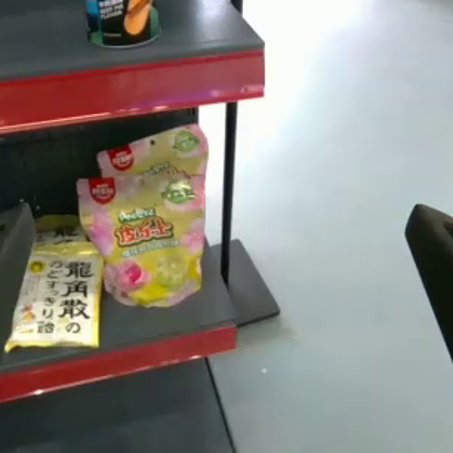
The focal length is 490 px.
How much distance lies between the yellow packet located at (x=141, y=210) and the multicoloured can located at (x=111, y=31), point to point, in centimeters? Round it. Just the number.
29
For my depth test, please say which of the multicoloured can located at (x=111, y=31) and the yellow packet located at (x=141, y=210) is the farther object.
yellow packet
width of the yellow packet located at (x=141, y=210), in centimeters? Round it. Just the number.
16
